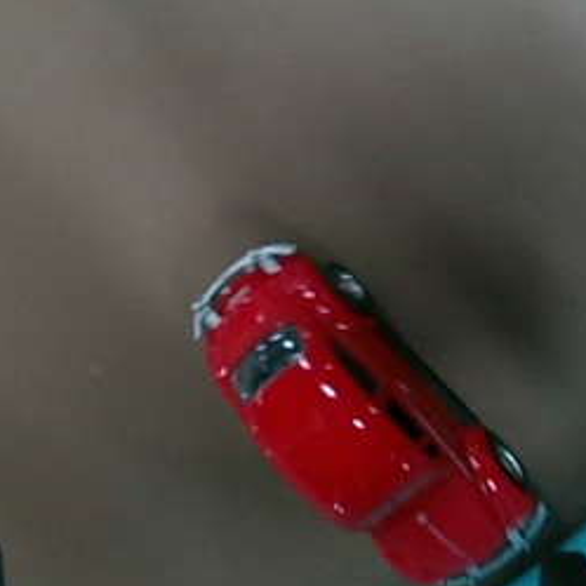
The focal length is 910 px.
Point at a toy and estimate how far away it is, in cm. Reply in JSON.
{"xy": [337, 401], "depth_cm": 22.5}
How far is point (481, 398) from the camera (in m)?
0.264
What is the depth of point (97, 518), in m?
0.295
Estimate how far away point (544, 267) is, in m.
0.252
